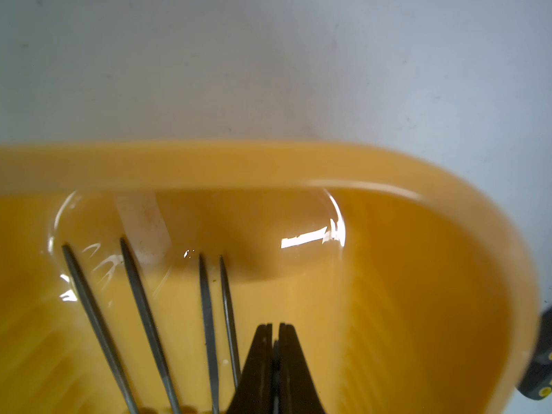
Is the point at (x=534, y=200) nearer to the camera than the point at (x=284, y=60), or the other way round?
point at (x=284, y=60)
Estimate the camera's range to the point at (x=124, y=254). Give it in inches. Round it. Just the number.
4
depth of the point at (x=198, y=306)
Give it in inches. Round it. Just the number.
5
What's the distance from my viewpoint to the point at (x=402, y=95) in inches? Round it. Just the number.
4
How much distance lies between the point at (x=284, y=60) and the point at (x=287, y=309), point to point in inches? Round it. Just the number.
4
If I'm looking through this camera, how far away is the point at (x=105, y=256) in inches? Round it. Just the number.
4
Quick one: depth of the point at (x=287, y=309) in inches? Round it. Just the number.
5
